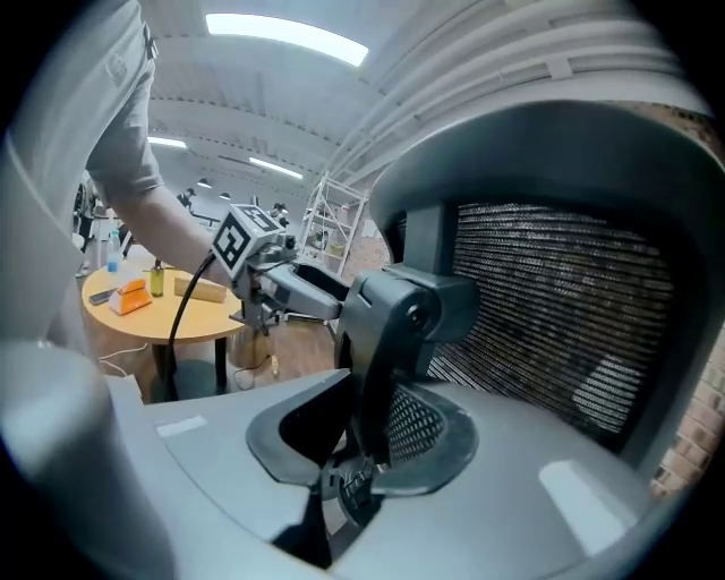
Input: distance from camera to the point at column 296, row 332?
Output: Around 6.6 feet
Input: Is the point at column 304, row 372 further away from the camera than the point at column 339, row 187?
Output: No
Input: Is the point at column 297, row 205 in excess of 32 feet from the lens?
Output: No
